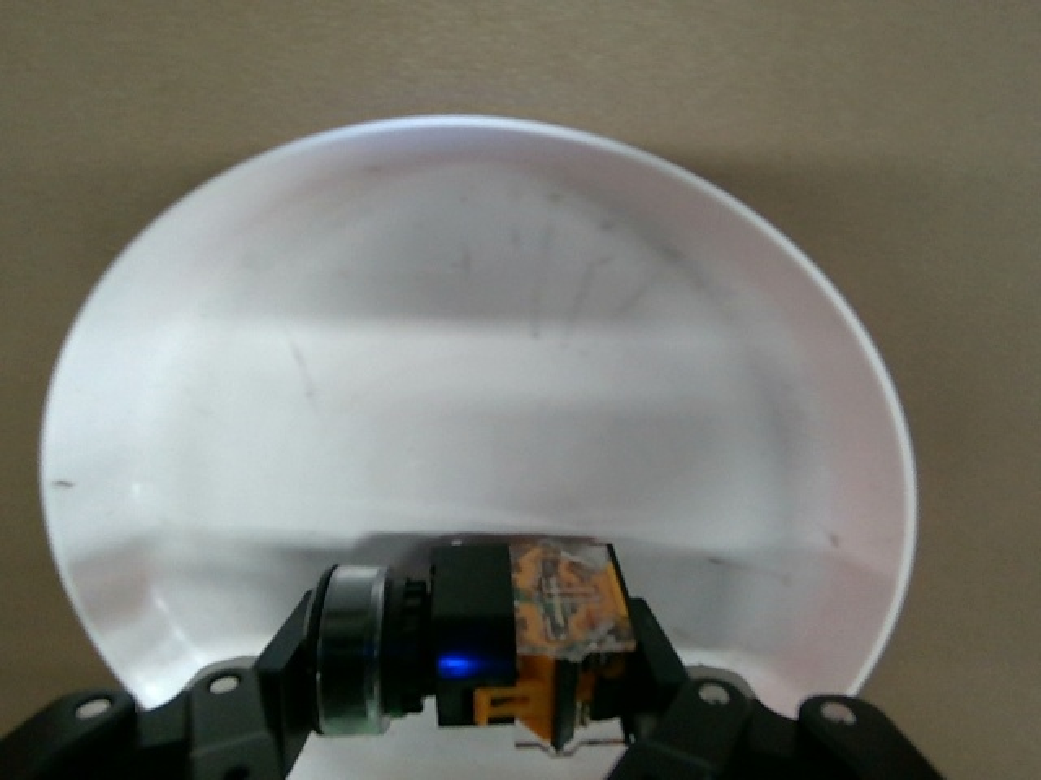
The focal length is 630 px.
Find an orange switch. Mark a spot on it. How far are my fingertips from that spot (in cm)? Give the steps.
Where the fingertips would meet: at (482, 621), depth ≈ 16.4 cm
Orange switch: at (529, 618), depth ≈ 12.5 cm
Forward = object depth - fingertip depth = 12.5 - 16.4 = -3.9 cm
Right of the fingertips ≈ 1.2 cm
Down from the fingertips ≈ -1.5 cm
Distance = √(forward² + right² + down²) = √((-3.9)² + 1.2² + (-1.5)²) = 4.3 cm
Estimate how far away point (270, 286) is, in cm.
13.1
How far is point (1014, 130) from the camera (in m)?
0.118
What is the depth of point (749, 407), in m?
0.137
